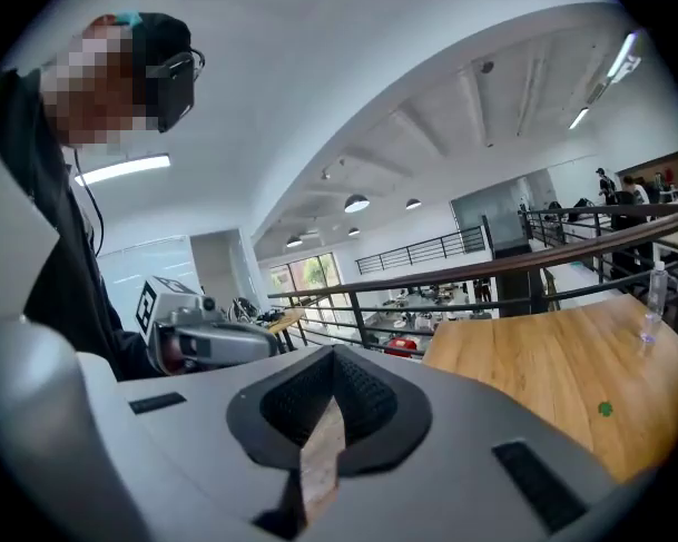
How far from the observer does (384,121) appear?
105.51 inches

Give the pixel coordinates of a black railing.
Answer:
(468, 279)

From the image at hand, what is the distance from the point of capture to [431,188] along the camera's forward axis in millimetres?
4919

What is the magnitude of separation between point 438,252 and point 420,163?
3.052 metres

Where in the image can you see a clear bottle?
(650, 297)

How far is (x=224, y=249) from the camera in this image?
3.292 meters

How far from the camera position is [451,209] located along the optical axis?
4.727 metres

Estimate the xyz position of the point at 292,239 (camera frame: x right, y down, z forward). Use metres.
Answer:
(-1.470, -0.979, 5.118)

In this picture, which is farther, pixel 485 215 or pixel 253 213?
pixel 485 215

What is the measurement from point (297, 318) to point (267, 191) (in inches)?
67.15

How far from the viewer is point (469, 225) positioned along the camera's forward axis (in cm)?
463.0

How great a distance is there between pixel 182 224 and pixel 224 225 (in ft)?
2.380

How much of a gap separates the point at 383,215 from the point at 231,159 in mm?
5563

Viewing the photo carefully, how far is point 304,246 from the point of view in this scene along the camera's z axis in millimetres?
6088

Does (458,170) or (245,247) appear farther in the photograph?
(458,170)

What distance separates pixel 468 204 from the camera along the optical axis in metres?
4.474

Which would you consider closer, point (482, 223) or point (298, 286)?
point (482, 223)

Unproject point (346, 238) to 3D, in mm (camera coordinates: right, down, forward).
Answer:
(333, -1367, 7022)

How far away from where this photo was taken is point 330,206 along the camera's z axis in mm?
5718
